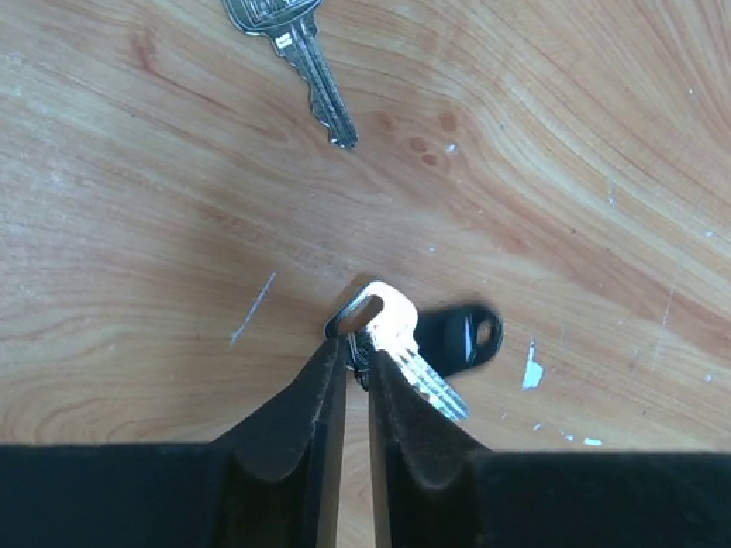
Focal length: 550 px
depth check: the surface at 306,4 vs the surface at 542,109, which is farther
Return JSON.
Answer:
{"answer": "surface at 542,109"}
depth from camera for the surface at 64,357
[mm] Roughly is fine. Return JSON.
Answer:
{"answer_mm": 132}
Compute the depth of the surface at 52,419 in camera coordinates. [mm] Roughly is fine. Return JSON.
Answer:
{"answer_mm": 134}
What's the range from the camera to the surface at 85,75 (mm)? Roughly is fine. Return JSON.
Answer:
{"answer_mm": 122}
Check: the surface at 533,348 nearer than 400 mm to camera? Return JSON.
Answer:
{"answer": true}
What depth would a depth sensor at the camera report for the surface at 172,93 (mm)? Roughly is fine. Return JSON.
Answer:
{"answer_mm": 129}
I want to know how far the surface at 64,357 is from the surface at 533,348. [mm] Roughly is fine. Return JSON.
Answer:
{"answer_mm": 136}
